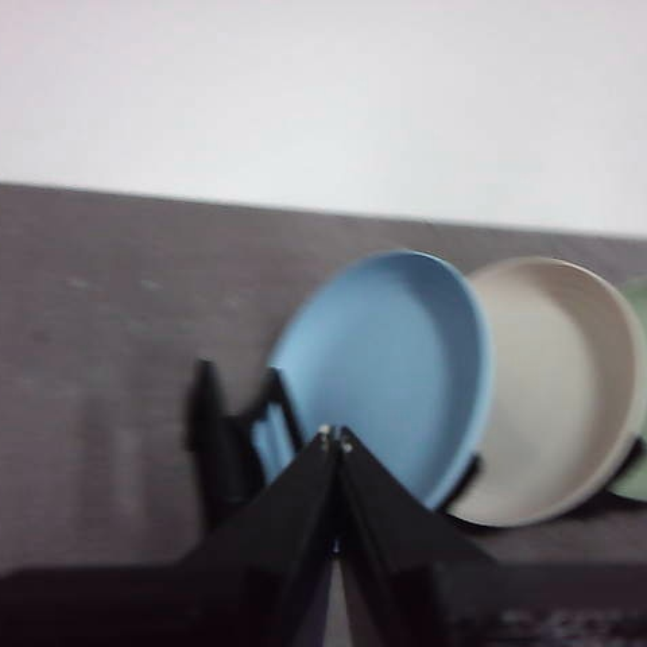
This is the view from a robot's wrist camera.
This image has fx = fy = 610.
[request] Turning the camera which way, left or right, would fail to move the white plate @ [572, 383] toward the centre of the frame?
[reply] Left.
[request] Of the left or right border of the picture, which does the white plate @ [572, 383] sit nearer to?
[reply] Right.
